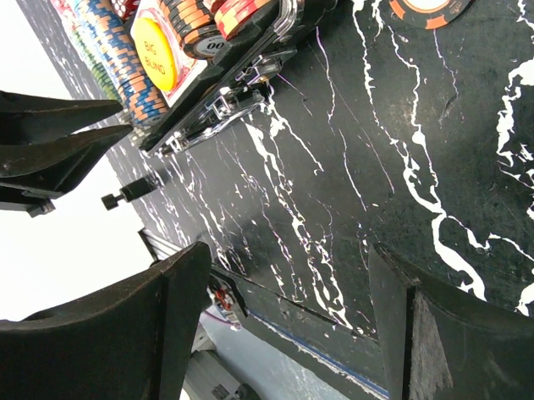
lateral correction for the yellow disc seen at (149,37): Left
end effector to the yellow disc seen at (149,37) axial: 16.1 cm
